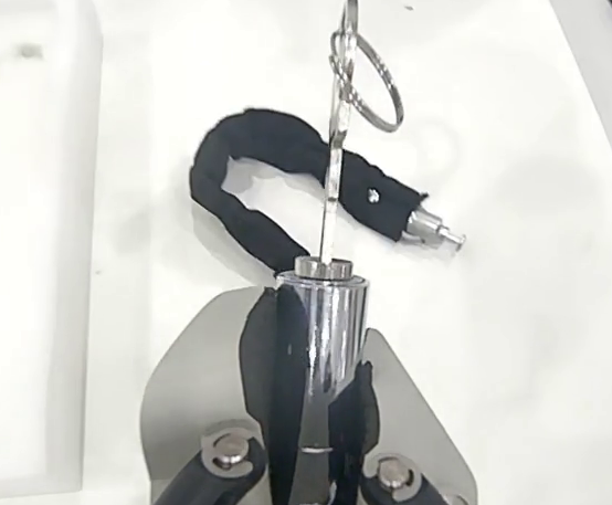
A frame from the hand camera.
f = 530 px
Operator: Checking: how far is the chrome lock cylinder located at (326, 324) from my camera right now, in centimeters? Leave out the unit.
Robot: 10.8
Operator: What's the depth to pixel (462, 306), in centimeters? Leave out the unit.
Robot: 30.1
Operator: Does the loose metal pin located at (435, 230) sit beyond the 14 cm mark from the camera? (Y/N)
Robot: Y
